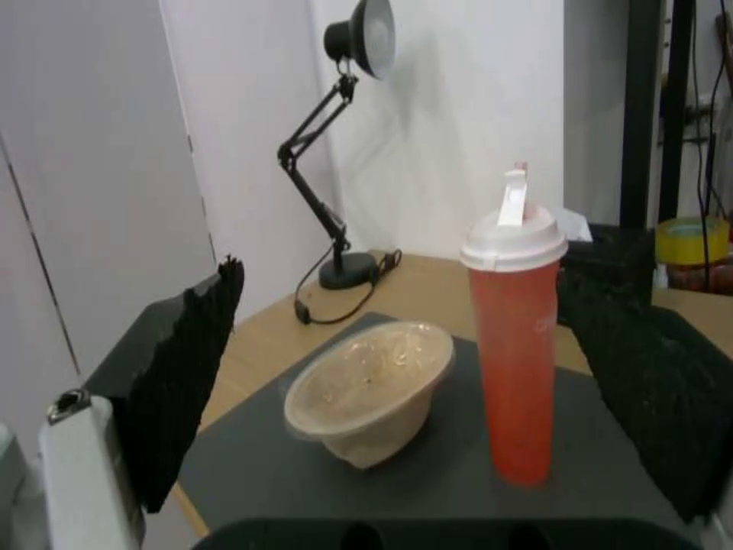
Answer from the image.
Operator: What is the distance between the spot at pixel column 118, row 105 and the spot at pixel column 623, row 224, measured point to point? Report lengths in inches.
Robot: About 48.4 inches apart.
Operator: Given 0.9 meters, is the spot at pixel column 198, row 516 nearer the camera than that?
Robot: yes
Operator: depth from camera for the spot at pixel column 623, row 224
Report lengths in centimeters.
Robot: Approximately 77.1 centimeters.
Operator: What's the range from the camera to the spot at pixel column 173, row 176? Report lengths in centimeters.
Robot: Maybe 107.3 centimeters.
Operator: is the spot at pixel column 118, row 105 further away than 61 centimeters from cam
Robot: yes
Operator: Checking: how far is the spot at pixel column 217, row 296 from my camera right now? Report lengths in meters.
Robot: Roughly 0.101 meters from the viewpoint.
